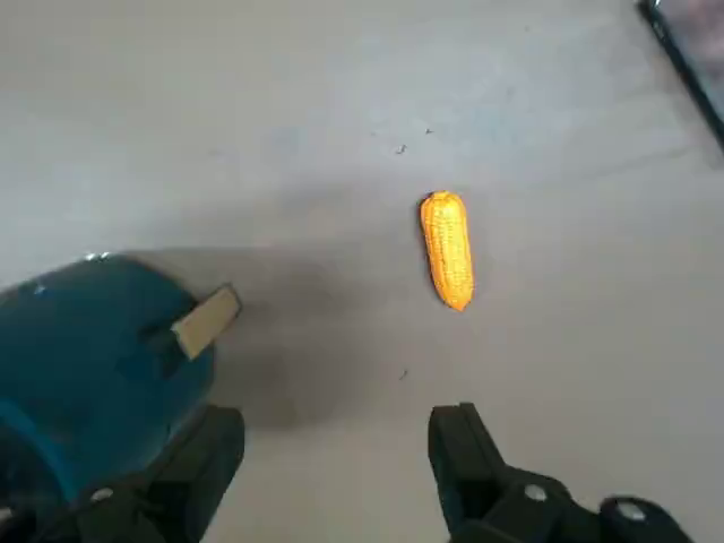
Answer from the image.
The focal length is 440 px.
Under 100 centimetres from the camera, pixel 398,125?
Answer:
Yes.
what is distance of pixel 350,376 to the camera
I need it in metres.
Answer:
0.537 metres.
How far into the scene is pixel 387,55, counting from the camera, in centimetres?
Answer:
44.6 centimetres.
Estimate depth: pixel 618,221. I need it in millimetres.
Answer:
491 millimetres.
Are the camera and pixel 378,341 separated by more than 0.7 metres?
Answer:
No.
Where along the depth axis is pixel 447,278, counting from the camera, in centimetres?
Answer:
47.4 centimetres.
